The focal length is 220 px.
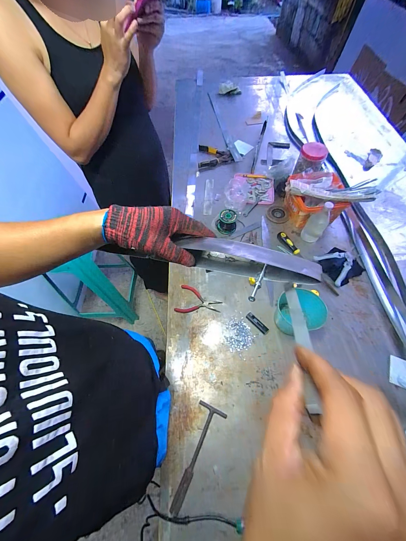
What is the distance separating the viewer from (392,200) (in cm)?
97.4

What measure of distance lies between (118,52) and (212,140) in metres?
0.96

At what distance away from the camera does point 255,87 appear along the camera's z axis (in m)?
1.53

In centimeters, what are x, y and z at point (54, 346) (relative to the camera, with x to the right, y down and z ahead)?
(-17.8, 9.2, 26.7)

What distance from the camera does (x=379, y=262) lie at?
81.1cm

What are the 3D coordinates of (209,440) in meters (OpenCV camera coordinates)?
(0.016, 0.438, 0.573)

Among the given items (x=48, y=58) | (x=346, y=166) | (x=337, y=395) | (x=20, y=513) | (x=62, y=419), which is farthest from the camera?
(x=346, y=166)

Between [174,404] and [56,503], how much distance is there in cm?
45.6

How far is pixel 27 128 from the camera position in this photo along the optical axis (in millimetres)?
1231

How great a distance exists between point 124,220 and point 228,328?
0.52 m

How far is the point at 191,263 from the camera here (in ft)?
1.10

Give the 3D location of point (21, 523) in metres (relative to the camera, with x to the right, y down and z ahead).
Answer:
(-0.132, 0.184, 0.161)

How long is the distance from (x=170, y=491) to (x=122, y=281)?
1317 mm

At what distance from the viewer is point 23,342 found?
0.755 ft

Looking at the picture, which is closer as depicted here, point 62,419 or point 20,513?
point 20,513

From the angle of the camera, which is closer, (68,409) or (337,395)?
(337,395)

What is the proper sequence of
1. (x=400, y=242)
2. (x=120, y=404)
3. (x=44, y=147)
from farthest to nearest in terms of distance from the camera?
(x=44, y=147) > (x=400, y=242) > (x=120, y=404)

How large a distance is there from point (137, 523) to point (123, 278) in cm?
133.6

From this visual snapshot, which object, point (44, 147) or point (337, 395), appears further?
point (44, 147)

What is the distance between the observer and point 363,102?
4.556 ft

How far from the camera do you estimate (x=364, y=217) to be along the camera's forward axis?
2.992 feet

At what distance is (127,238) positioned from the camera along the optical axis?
310mm

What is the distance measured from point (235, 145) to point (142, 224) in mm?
1118
